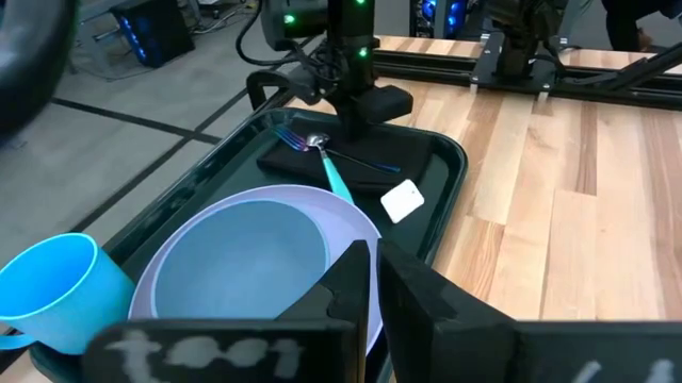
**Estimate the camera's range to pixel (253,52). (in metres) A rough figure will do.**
3.00 metres

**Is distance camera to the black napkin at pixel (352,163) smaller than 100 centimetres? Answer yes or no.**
Yes

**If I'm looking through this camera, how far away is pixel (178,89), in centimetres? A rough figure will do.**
266 centimetres

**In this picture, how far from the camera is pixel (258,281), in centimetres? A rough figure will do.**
35 centimetres

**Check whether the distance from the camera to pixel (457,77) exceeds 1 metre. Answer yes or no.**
No

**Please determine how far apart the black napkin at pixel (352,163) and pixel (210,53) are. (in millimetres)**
3144 millimetres

